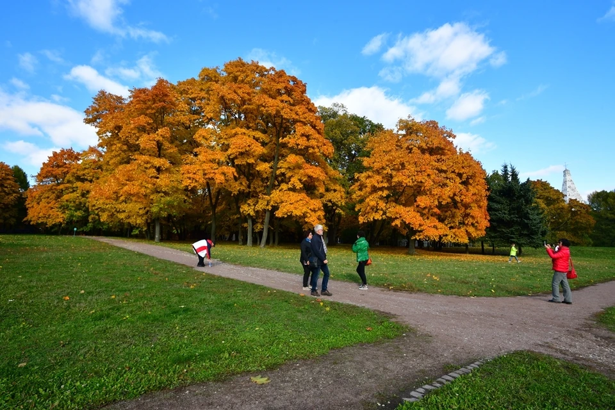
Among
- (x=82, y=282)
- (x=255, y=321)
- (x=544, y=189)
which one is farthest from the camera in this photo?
(x=544, y=189)

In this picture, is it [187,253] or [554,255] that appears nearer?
[554,255]

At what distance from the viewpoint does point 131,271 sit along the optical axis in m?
11.3

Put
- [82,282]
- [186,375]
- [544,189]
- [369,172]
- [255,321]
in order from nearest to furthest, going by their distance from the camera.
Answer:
[186,375], [255,321], [82,282], [369,172], [544,189]

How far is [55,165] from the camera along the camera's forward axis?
148 ft

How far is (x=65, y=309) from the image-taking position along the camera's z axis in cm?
669

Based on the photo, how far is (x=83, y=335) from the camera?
5.34 metres

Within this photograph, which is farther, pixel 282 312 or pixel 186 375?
pixel 282 312

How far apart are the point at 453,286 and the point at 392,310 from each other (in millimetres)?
5137

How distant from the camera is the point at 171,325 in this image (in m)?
5.96

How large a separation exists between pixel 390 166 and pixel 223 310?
2255 cm

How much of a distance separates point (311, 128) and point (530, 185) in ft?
92.9

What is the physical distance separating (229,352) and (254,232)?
39.4m

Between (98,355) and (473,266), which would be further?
(473,266)

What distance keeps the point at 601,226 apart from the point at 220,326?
83.5 metres

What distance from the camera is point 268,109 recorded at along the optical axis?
90.3 ft

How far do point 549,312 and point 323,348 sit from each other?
22.9 feet

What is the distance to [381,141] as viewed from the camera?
30.1 meters

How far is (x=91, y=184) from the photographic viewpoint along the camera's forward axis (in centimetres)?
3712

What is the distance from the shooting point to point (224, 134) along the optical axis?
2911cm

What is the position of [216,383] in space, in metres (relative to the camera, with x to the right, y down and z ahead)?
(-1.09, 2.13, 4.02)

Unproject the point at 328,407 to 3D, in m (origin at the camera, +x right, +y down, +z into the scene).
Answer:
(0.22, 2.13, 3.54)

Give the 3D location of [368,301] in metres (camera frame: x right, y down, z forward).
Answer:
(1.65, 2.60, 9.08)
